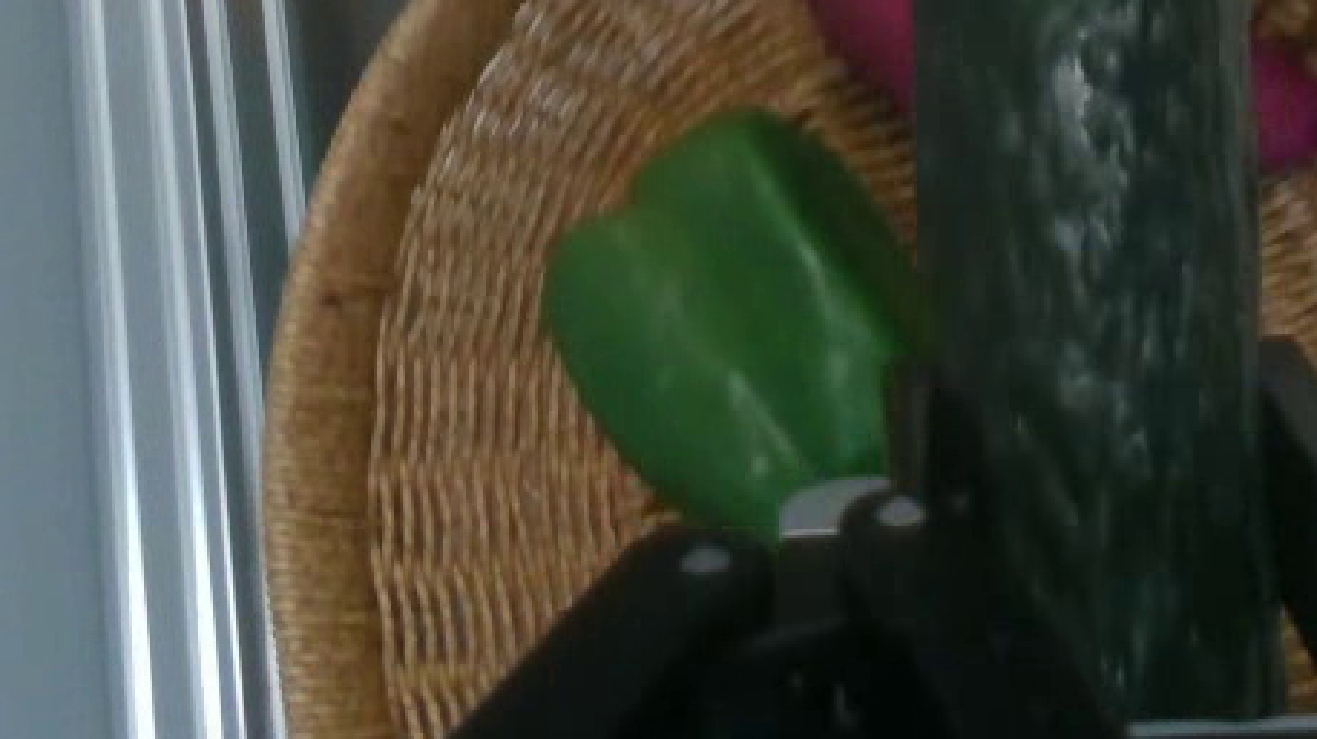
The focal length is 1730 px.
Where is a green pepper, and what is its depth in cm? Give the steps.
Location: (723, 329)
Endpoints: (604, 432), (890, 228)
Size in pixels = √((890 - 604)² + (432 - 228)²) = 351 px
Real size ≈ 7.1 cm
Distance = focal length · real size / size in pixels = 1730 · 7.1 / 351 = 35.0 cm
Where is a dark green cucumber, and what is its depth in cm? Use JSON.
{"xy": [1088, 133], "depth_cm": 15.8}
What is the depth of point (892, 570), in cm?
12.5
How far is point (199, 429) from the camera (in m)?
0.479
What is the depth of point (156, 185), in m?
0.505
